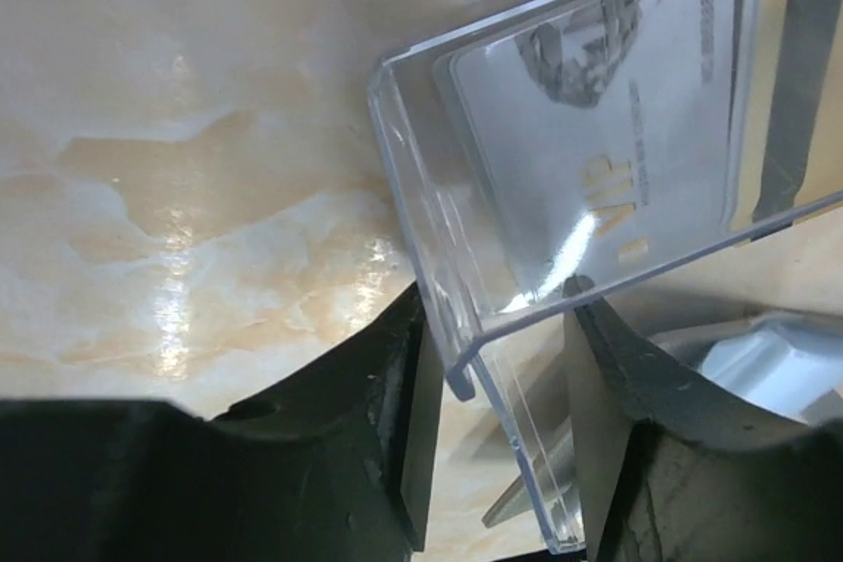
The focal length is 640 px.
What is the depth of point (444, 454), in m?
0.091
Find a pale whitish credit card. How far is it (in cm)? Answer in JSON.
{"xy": [597, 91], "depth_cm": 13.3}
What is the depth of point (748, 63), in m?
0.143
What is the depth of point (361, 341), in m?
0.099
